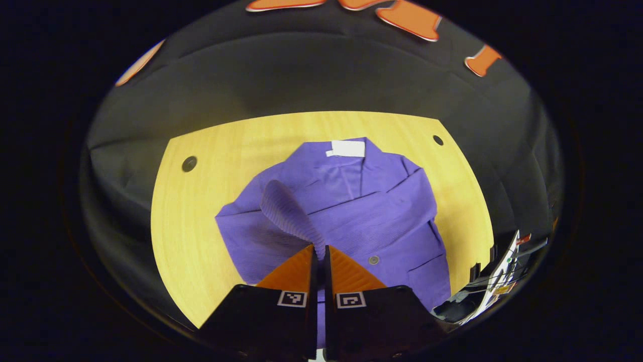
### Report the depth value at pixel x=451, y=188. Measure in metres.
0.445 metres.

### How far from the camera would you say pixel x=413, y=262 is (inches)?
12.2 inches.

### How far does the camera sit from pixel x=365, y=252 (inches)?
12.3 inches.

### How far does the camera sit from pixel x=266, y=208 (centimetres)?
16.5 centimetres.

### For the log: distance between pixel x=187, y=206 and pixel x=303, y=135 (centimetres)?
42.3 centimetres.

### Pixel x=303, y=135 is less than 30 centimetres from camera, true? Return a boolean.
False

